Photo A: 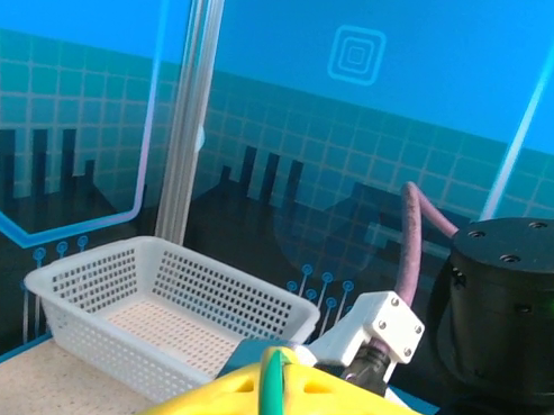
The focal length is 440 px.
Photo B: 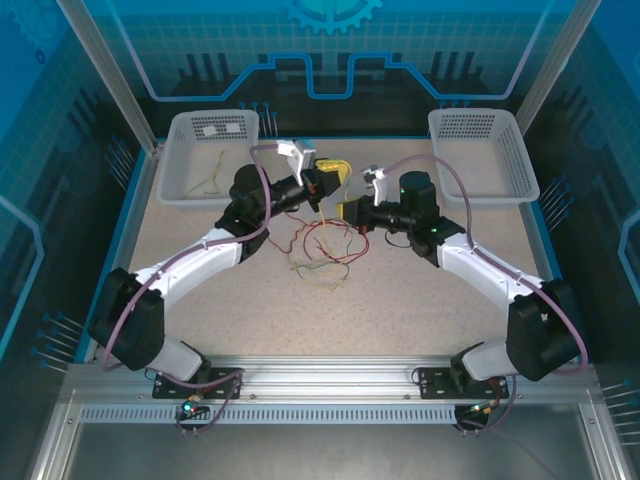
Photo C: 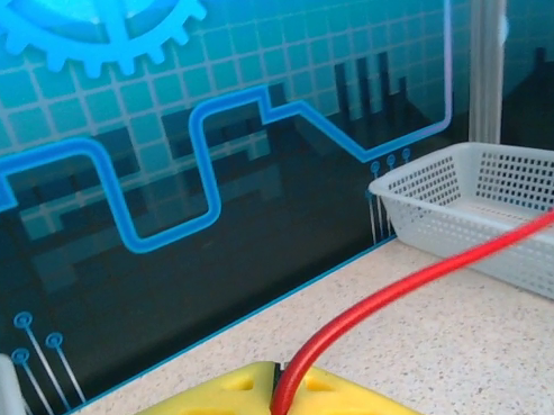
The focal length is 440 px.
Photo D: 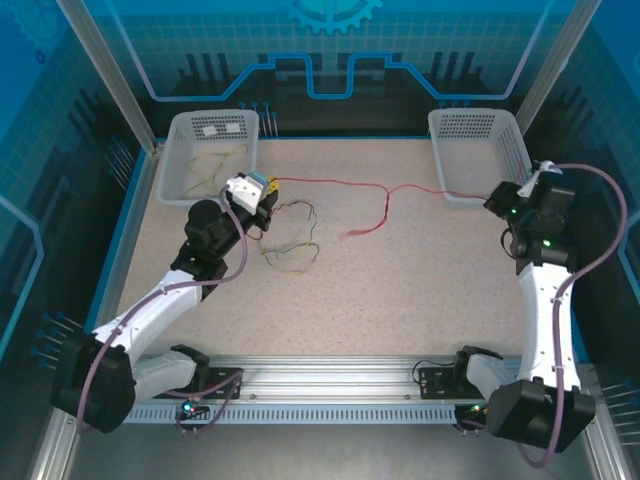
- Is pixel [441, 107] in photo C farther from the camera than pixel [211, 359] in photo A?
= yes
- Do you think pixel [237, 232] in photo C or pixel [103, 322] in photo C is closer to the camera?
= pixel [103, 322] in photo C
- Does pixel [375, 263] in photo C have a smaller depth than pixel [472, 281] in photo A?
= no
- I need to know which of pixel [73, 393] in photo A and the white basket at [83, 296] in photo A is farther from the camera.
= white basket at [83, 296] in photo A
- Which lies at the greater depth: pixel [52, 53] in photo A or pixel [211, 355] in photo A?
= pixel [211, 355] in photo A
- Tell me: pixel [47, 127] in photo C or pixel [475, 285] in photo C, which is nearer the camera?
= pixel [47, 127] in photo C
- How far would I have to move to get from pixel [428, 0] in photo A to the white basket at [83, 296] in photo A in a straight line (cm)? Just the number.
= 64.6
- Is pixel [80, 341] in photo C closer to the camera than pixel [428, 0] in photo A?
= yes
